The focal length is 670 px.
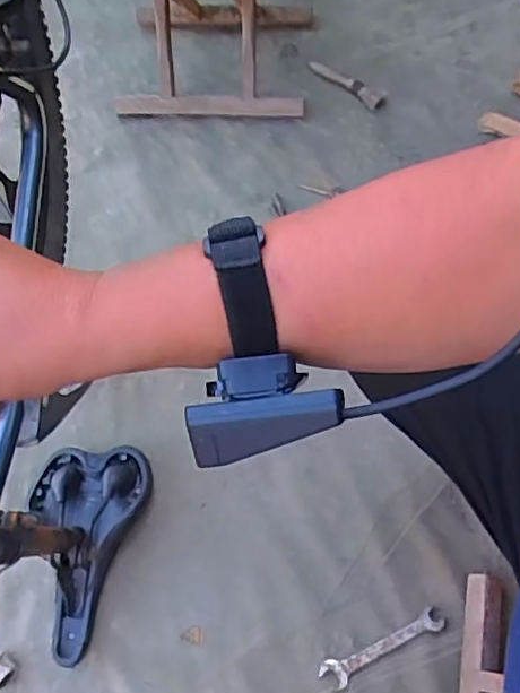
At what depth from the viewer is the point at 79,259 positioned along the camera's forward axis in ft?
3.422

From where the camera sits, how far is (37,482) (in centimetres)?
88.4

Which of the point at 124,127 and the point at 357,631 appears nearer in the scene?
the point at 357,631

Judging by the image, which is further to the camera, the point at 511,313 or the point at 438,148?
the point at 438,148

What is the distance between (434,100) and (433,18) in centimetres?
18.9

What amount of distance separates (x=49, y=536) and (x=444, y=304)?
528 mm

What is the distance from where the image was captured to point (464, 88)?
1080 millimetres

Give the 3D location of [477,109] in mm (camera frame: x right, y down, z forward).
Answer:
(342, -374, 1057)

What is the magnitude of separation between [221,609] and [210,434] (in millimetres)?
561

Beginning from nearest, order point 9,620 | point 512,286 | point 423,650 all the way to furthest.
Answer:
point 512,286 < point 423,650 < point 9,620

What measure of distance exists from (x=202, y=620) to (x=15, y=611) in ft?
0.765

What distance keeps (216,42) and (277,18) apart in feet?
0.390

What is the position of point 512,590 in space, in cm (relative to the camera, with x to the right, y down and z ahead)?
(27.6, 26.7, 73.3)

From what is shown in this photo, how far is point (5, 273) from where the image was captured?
0.288 m

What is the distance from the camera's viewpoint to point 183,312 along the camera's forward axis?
0.954ft

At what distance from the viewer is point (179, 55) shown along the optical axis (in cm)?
116.5

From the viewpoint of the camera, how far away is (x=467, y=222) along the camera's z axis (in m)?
0.276

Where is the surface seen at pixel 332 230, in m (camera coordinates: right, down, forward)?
(0.032, -0.051, 0.297)

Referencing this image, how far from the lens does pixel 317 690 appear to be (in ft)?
2.434

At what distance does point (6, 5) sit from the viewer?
0.452 meters

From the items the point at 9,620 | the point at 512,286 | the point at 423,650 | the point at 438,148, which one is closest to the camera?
the point at 512,286

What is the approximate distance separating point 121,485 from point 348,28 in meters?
0.901
